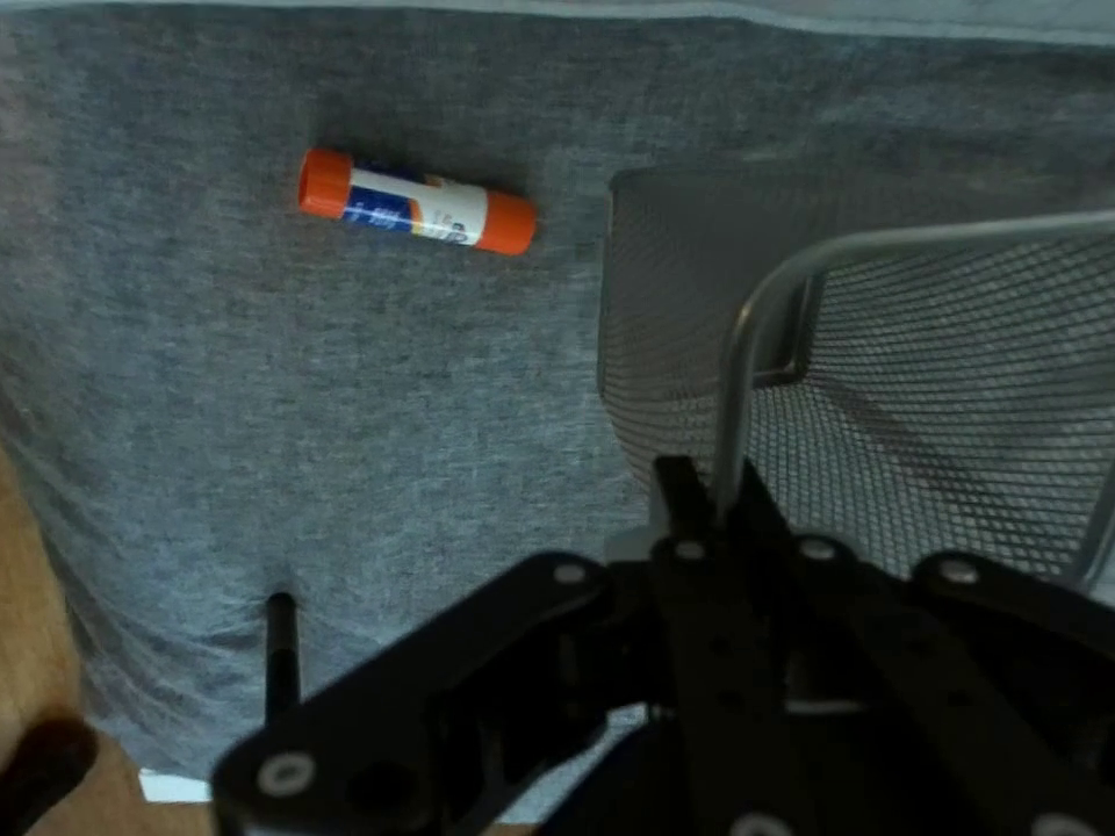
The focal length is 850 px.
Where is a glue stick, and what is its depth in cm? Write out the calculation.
Pixel: (359, 193)
Endpoints: (299, 177), (534, 226)
Size in the image = sqrt((534 - 299)^2 + (226 - 177)^2) = 240 px
Actual size: about 10.8 cm
Distance = focal length * actual size / size in the image = 850 * 10.8 / 240 = 38.2 cm
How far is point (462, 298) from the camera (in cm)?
43.8
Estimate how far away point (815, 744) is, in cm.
9.1
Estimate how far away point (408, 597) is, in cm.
55.4
